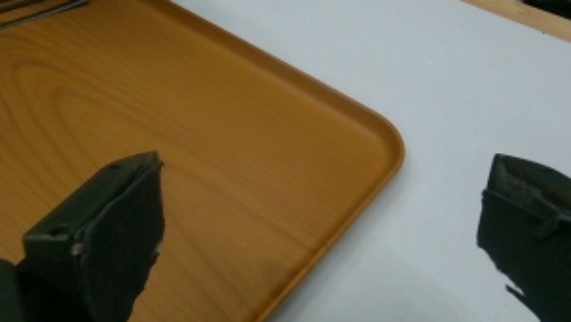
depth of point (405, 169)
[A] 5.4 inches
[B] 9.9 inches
[B]
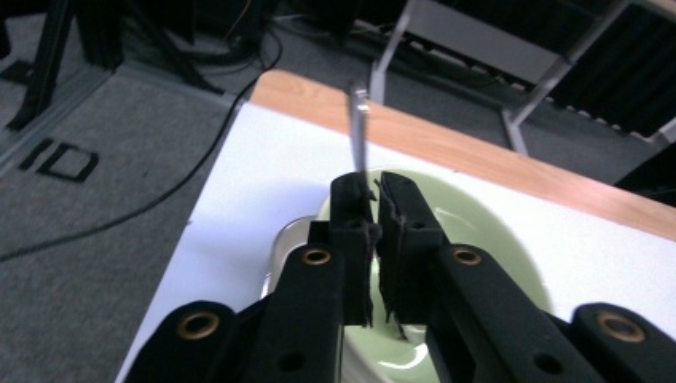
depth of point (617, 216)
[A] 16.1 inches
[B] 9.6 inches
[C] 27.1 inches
[A]
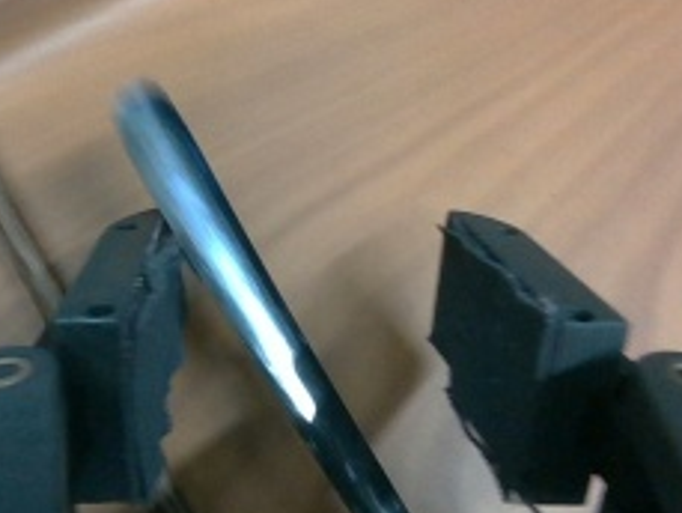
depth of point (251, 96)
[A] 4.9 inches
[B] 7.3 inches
[A]
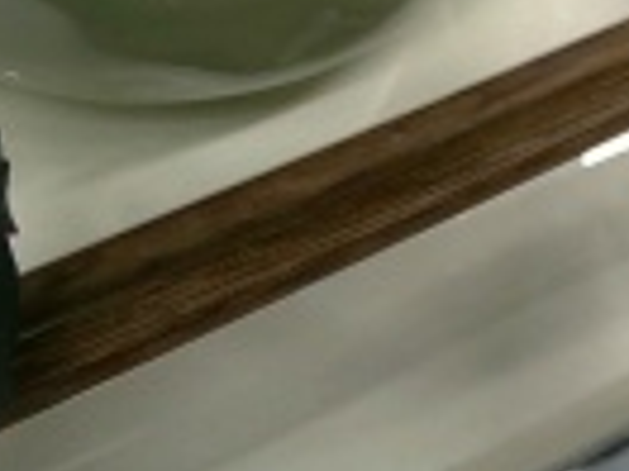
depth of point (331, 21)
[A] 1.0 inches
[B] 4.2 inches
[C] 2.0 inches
[B]
